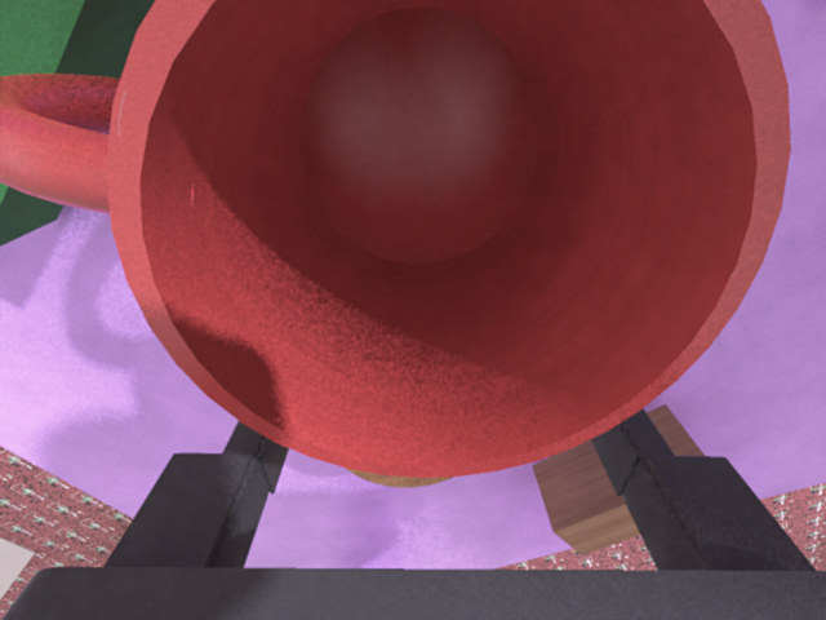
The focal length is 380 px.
[request] For the next grasp on the block at column 591, row 494, shift left or shift right?
a: right
b: left
[reply] a: right
[request] Forward distance along the gripper's axis, fingertips to the block at column 591, row 494? (Unit: inches)
[reply] 0.5 inches
[request] Work out how far left or right the block at column 60, row 49 is from the claw.
a: right by 3.1 inches
b: left by 3.1 inches
[reply] b: left by 3.1 inches
[request] How far is the surface at column 795, row 251 from my fingertips?
a: 5.3 inches
b: 3.3 inches
[reply] a: 5.3 inches
[request] tcp to the mug along the approach axis, how far
a: 2.1 inches
b: 1.1 inches
[reply] b: 1.1 inches
[request] Find the left/right offset of the surface at column 769, row 376 relative to the tips of the gripper.
a: right by 5.7 inches
b: left by 5.7 inches
[reply] a: right by 5.7 inches
